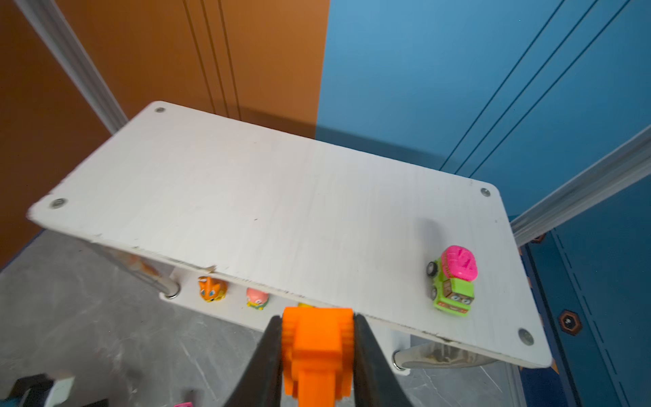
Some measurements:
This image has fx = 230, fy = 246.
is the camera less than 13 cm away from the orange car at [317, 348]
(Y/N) Y
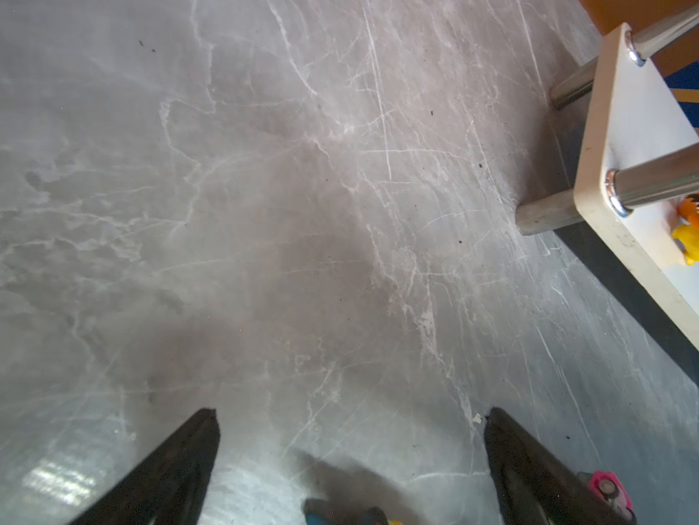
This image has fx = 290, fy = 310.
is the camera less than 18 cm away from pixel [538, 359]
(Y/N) N
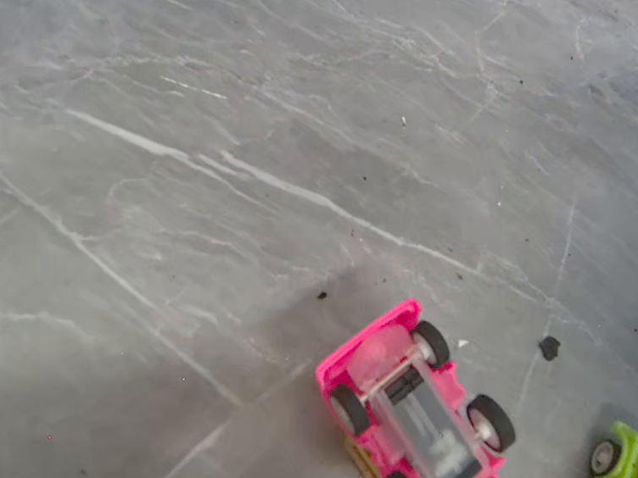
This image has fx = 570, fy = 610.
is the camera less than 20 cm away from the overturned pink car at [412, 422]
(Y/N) Y
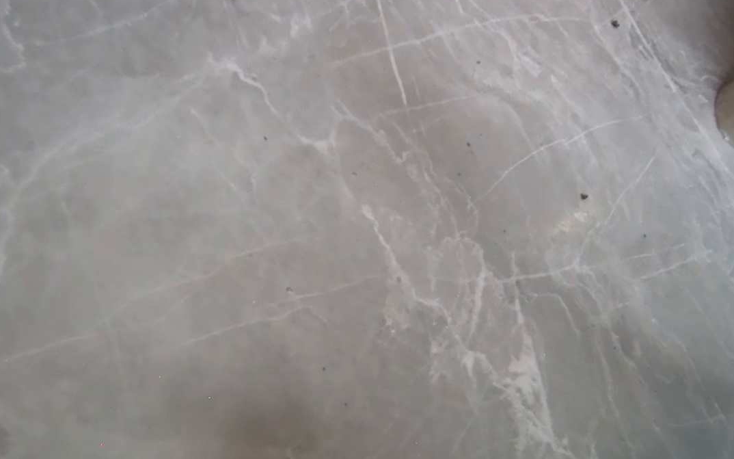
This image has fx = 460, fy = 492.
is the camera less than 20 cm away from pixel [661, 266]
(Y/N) Y
